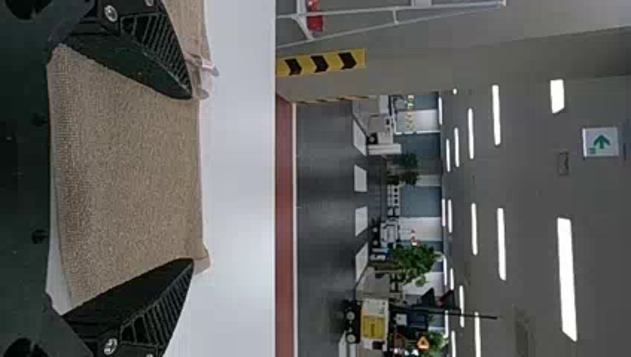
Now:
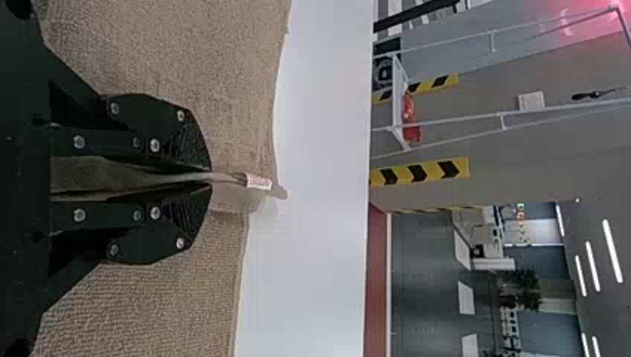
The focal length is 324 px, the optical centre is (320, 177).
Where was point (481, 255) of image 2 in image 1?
[375, 142]
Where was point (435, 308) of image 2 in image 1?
[334, 187]
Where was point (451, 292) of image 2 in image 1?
[348, 174]
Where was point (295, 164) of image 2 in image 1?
[221, 50]
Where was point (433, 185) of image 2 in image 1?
[334, 75]
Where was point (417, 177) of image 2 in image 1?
[319, 68]
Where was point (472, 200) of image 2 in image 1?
[367, 90]
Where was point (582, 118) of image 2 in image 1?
[457, 17]
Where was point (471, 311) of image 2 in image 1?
[363, 189]
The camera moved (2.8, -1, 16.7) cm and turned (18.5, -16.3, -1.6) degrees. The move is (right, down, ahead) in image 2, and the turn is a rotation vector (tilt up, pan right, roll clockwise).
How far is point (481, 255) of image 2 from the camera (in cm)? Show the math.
Match in image 1: (375, 142)
Lens distortion: small
Without the rotation = (375, 142) rotated by (-18.5, 16.3, 1.6) degrees = (480, 254)
Parallax in x = 480 − 481 = -1 px, too small to triangulate
Depth by eye ≈ 796.5 cm
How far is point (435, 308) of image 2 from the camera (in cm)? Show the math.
Match in image 1: (334, 187)
Lens distortion: small
Without the rotation = (334, 187) rotated by (-18.5, 16.3, 1.6) degrees = (433, 303)
Parallax in y = 303 − 308 = -5 px, too small to triangulate
Depth by eye ≈ 418.4 cm
